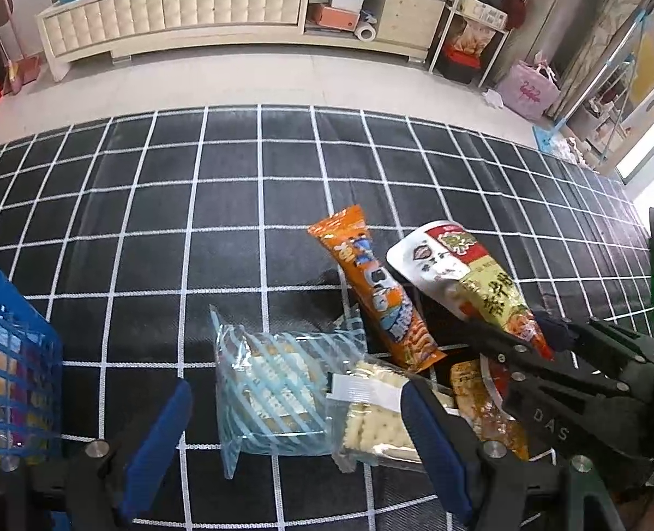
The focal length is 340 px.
The range from the camera to the spot at [86, 321] is 163 mm.
The camera sees the spot at [372, 177] at a depth of 260 mm.
The real-world distance between the spot at [579, 314] and the spot at [361, 398] is approximately 242 mm.
The spot at [579, 314] is farther from the camera than the spot at [361, 398] by 106 mm.
In this image, the depth of the spot at [211, 72] is roughly 1015 mm.
Measured in 3D, the distance from the spot at [192, 319] to the spot at [372, 177] is 172 mm.
Of the spot at [192, 319] and the spot at [63, 100], the more remote from the camera is the spot at [63, 100].
